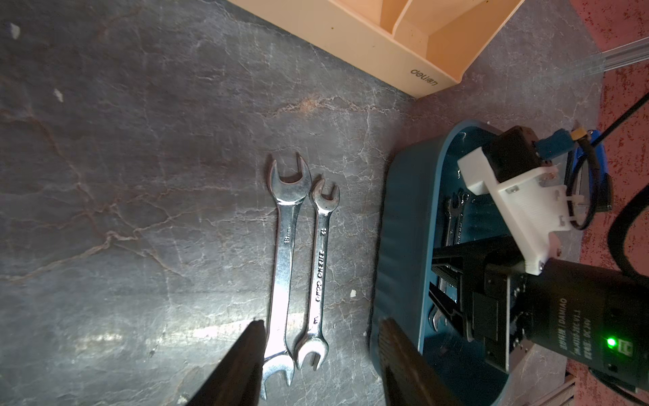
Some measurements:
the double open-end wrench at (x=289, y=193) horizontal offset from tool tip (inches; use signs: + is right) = -1.0
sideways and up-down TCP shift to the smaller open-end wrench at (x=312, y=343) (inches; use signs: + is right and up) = (-0.3, -3.9)
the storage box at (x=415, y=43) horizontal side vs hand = right
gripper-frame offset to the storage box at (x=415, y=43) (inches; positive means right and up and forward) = (3.7, 4.6, 8.2)
